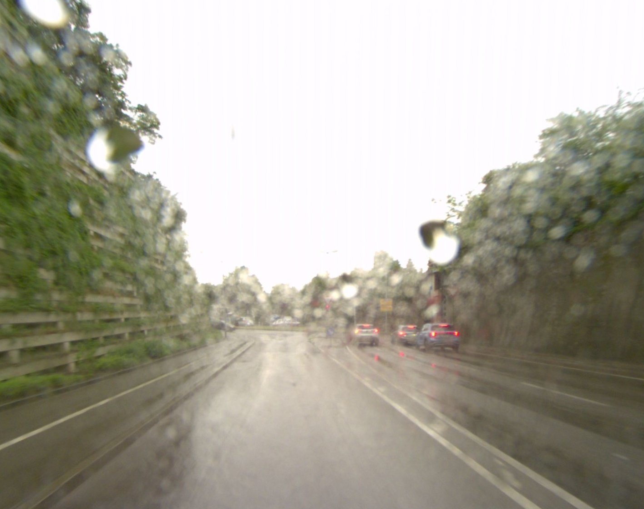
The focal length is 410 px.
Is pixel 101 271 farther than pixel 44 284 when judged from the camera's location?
Yes

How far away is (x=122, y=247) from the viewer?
1838 centimetres

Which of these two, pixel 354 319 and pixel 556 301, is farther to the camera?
pixel 354 319

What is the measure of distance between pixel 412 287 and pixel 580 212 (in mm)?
44275

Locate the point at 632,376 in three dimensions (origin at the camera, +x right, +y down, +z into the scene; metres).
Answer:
(8.56, 3.45, 11.90)

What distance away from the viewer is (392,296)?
206 ft

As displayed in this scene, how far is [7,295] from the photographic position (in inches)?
353

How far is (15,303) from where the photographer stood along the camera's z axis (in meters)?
9.16

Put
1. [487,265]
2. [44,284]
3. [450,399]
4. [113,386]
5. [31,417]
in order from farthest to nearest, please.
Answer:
[487,265], [44,284], [113,386], [450,399], [31,417]

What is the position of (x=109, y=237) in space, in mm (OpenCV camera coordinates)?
(-9300, -710, 17671)

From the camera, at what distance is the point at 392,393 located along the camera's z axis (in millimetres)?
9404

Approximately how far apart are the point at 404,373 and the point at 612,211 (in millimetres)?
10322

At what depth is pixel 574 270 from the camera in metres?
17.8

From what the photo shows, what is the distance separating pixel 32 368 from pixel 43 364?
0.46 metres

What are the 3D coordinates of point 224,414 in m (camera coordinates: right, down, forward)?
(-1.88, 3.03, 7.35)

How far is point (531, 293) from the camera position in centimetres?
2066

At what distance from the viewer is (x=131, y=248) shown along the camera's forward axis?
65.5 ft

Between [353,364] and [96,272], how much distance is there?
10.0 metres

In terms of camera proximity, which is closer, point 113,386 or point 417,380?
point 113,386

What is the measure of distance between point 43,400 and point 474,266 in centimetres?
2652

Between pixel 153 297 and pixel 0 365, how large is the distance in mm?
11177

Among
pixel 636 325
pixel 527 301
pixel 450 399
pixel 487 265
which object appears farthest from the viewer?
pixel 487 265

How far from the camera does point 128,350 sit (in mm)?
13481
